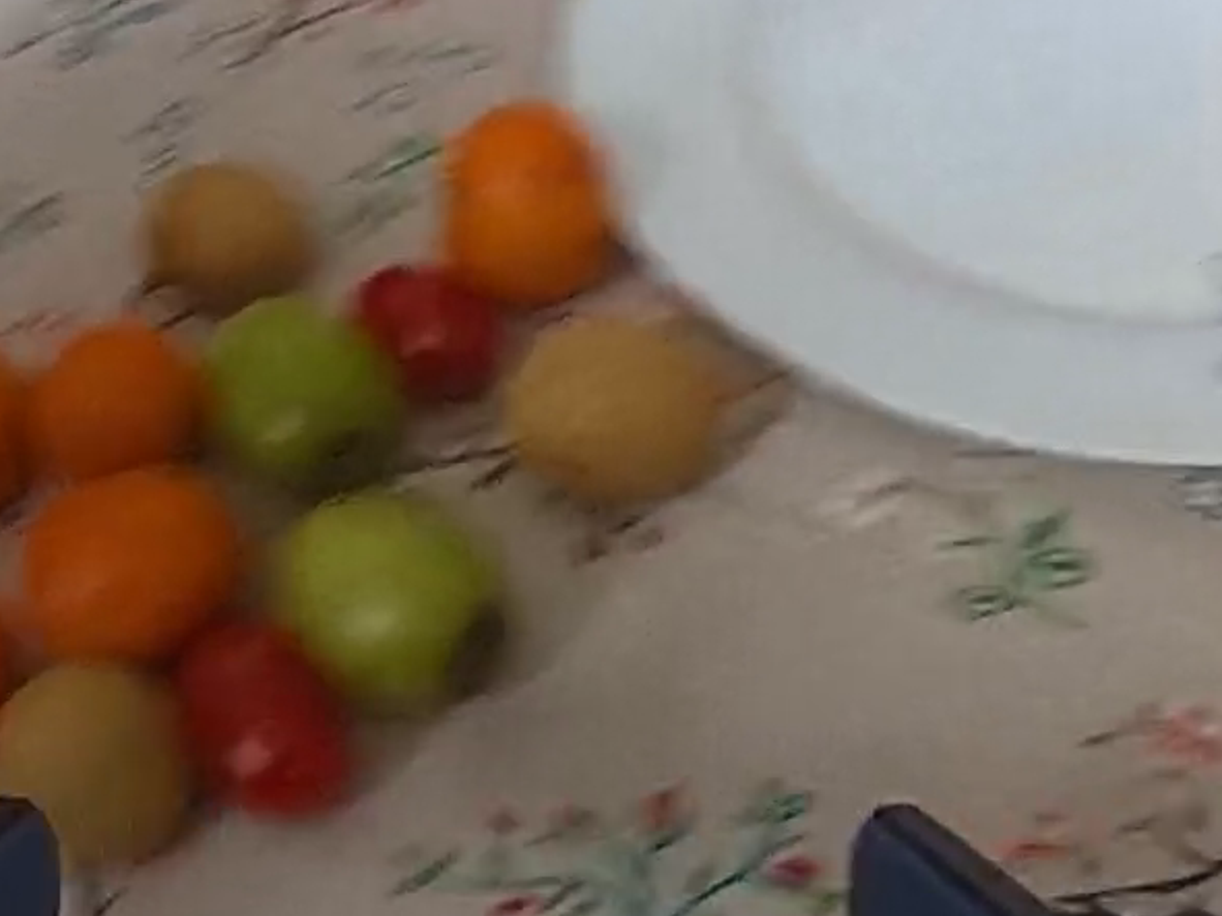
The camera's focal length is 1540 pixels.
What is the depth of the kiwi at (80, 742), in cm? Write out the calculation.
Actual size ~ 3.0 cm
Edge pixels: (21, 688), (180, 835)
Size in the image = sqrt((180 - 21)**2 + (835 - 688)**2) = 217 px
Depth = focal length * actual size / size in the image = 1540 * 3.0 / 217 = 21.3 cm
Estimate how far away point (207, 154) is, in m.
0.304
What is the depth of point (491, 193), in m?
0.239
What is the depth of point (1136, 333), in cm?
21.7
